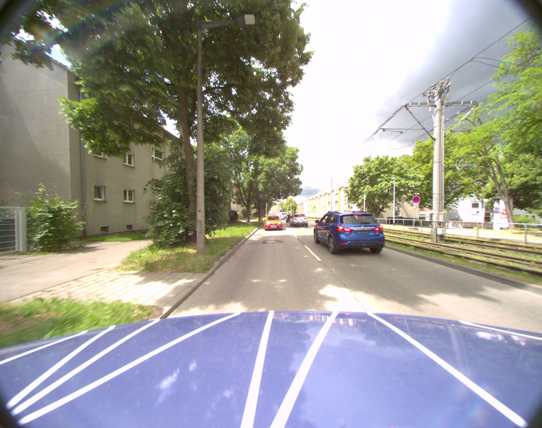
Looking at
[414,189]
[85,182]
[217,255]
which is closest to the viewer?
[217,255]

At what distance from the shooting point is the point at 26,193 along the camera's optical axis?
421 inches

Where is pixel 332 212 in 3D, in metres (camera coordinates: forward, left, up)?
(54.15, -17.33, 1.20)

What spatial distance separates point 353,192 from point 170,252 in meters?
32.4

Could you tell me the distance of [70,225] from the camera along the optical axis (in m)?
7.59

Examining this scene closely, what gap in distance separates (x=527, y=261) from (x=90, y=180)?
20.9 metres

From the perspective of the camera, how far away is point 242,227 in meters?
19.1

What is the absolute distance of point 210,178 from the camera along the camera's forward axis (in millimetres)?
7609

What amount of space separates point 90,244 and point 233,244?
26.9ft

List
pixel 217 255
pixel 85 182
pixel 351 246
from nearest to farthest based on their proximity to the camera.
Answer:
pixel 351 246
pixel 217 255
pixel 85 182

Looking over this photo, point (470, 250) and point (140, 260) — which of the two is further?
point (470, 250)

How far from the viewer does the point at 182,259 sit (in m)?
6.14

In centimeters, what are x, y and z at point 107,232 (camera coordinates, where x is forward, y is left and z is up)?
(1260, 1087, -108)

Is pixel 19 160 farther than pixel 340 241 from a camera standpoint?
Yes

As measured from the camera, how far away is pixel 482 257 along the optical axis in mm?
7033

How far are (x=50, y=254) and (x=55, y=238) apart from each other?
0.59 metres

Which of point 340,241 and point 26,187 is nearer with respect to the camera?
point 340,241

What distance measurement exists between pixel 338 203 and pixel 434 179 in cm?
3974

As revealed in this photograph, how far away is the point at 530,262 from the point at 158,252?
1348 centimetres

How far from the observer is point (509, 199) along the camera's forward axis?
21.2 m

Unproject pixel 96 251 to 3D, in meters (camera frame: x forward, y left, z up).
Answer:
(8.29, 7.66, -1.53)

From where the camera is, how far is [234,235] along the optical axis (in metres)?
13.3

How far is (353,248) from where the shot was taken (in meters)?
5.75
